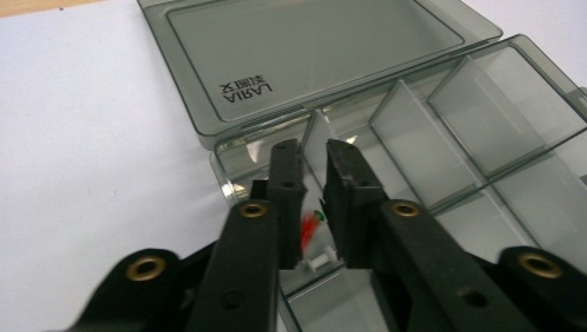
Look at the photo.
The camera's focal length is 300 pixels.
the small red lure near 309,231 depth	15.1 centimetres
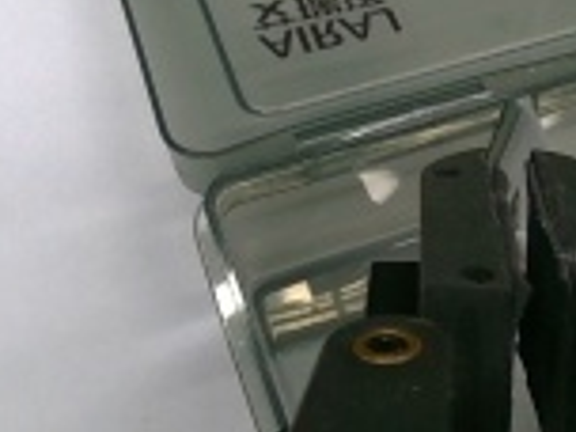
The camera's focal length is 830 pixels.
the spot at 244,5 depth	16.3 centimetres
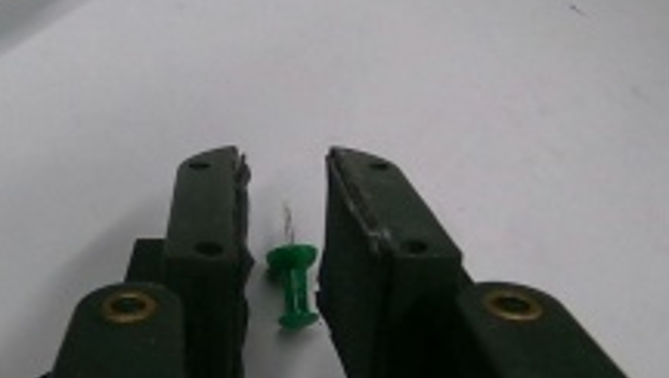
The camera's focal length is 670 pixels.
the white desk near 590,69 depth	17.8 centimetres
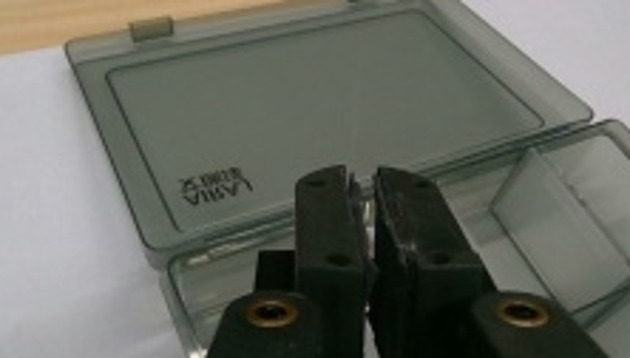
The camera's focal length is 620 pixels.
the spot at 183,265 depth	19.4 centimetres
